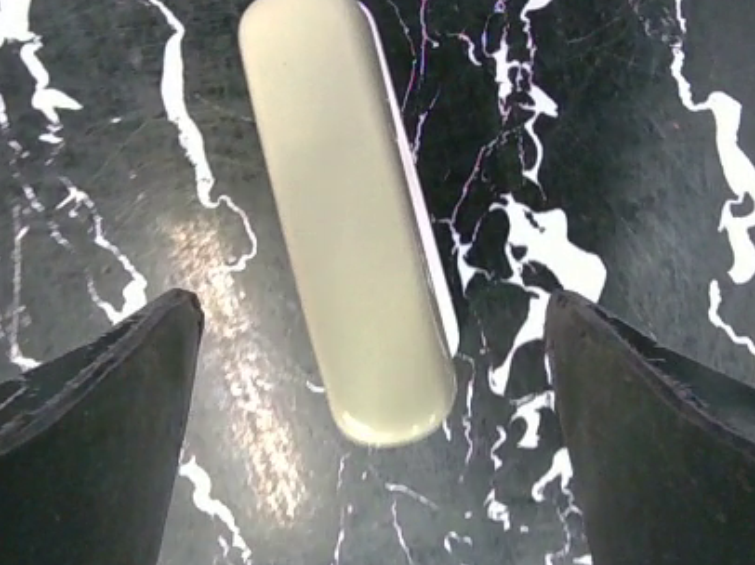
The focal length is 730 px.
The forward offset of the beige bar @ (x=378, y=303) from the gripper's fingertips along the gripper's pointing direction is 0.5 cm.
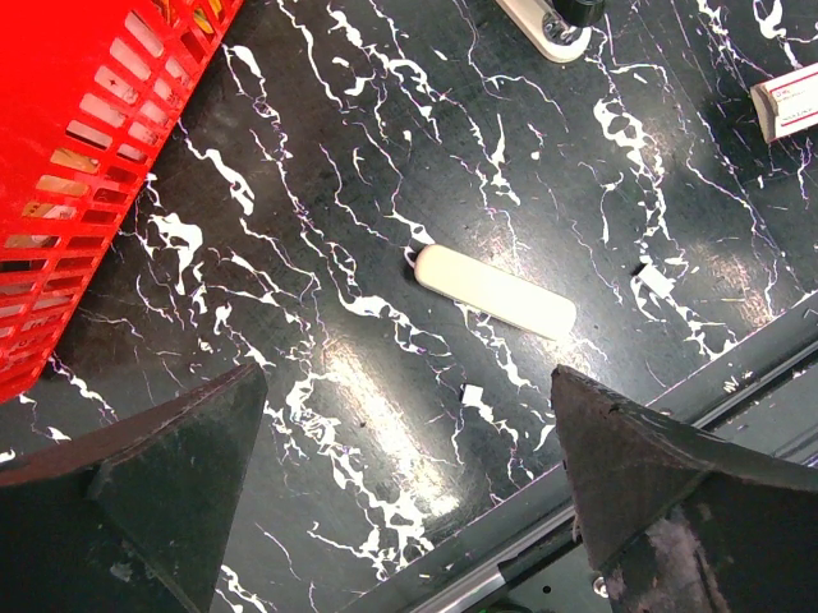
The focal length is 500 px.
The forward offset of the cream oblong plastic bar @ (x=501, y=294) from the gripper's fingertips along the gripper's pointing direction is 12.5 cm.
